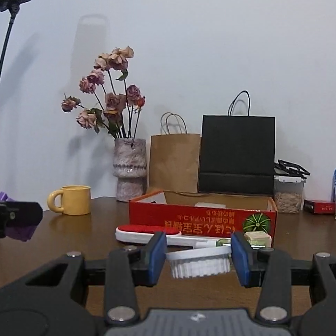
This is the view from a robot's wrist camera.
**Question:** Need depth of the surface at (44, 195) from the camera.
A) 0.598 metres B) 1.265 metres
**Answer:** B

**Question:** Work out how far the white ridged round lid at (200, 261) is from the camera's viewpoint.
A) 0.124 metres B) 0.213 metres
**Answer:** A

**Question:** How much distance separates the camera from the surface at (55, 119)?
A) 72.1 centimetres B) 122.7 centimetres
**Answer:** B

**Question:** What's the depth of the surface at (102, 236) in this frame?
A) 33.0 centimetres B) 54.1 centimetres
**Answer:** B

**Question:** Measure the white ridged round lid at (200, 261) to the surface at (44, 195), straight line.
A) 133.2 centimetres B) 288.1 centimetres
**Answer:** A

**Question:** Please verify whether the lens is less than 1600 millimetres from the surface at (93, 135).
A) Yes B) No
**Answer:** A

